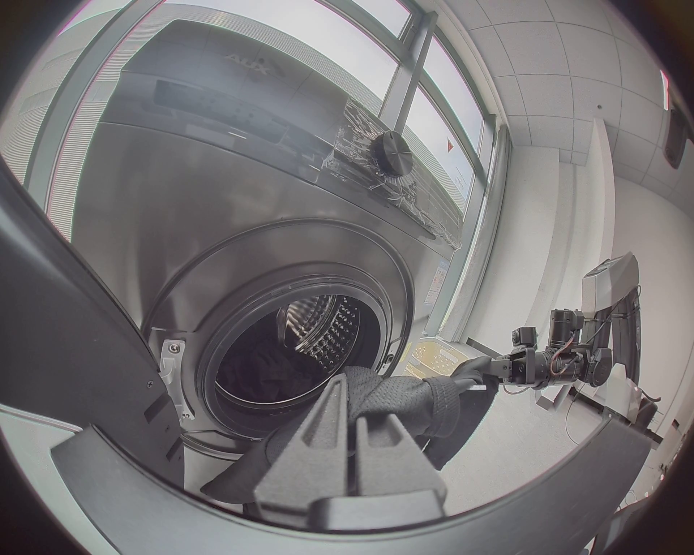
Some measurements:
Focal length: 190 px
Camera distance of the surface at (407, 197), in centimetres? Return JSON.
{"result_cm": 24.6}
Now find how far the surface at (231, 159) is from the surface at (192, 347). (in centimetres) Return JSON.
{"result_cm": 18.5}
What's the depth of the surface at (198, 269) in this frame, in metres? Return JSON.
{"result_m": 0.140}
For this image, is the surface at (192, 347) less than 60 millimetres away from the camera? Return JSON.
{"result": false}
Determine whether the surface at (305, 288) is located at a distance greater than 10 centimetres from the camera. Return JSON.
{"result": true}
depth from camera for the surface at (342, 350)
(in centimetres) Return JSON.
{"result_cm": 43.3}
